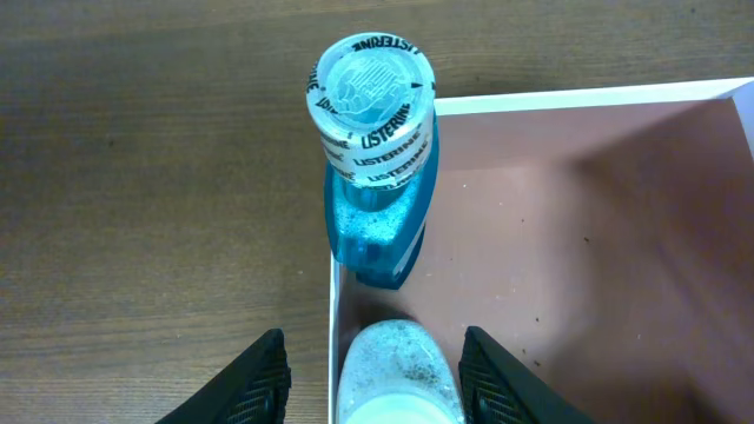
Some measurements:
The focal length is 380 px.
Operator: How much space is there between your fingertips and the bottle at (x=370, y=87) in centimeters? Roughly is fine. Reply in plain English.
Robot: The fingertips are 6 cm from the bottle at (x=370, y=87).
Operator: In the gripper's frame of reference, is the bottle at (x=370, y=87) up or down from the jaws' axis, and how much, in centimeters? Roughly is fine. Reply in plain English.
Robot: The up/down offset of the bottle at (x=370, y=87) from the tool axis, in the gripper's own frame, is 6 cm up.
